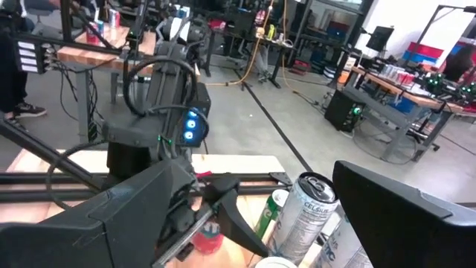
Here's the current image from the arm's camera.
Suppose the image is rotated 180 degrees. Which of the red can near [207, 240] or the green can near [277, 199] would end up nearer the top edge?
the red can
If you scatter-plot the objects' pixel coordinates on matplotlib's default y-up axes without inverting them, which of the green can near [277, 199] or the red can near [207, 240] is plotted lower?
the green can
